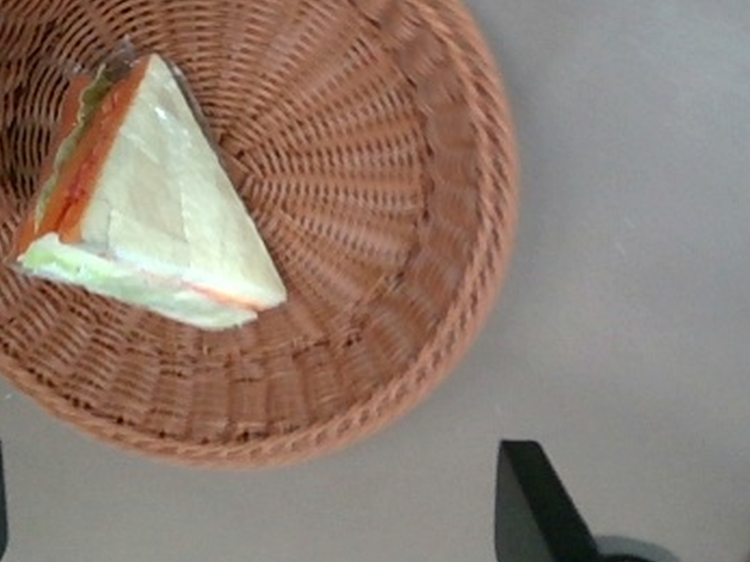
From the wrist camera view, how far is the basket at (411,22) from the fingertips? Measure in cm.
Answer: 25.7
